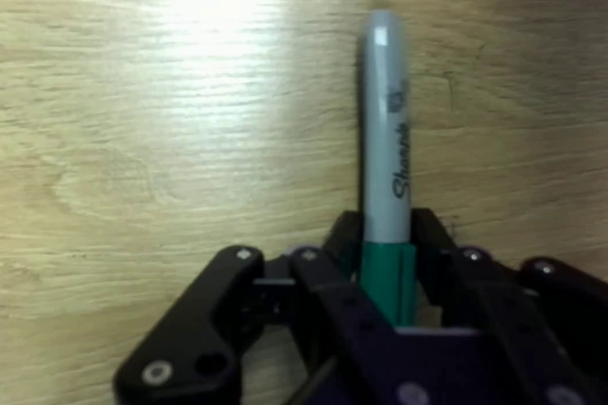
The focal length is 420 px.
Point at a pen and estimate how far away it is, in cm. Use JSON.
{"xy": [386, 139], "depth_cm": 15.5}
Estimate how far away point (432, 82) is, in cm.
18.1
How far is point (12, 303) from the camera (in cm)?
15.9
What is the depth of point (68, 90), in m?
0.16
